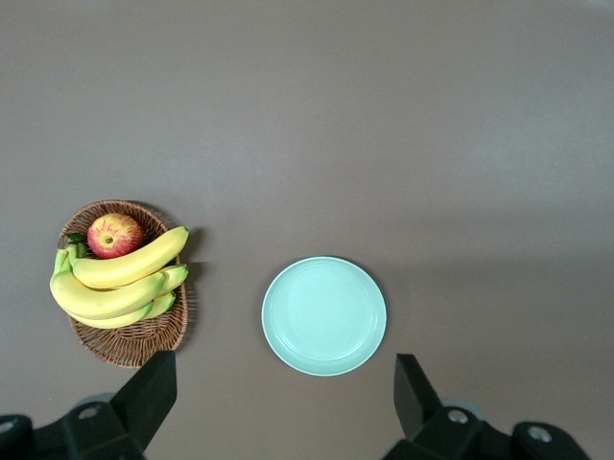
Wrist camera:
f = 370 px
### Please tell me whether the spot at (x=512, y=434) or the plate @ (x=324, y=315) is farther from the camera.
That's the plate @ (x=324, y=315).

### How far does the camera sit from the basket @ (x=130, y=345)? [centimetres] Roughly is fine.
Its depth is about 63 centimetres.

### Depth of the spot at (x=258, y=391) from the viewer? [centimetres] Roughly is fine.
64 centimetres.

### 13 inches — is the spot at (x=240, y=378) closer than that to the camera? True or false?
false

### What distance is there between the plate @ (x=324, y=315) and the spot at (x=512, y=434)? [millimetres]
Close to 518 millimetres.

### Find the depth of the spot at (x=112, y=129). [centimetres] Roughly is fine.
60 centimetres, roughly.

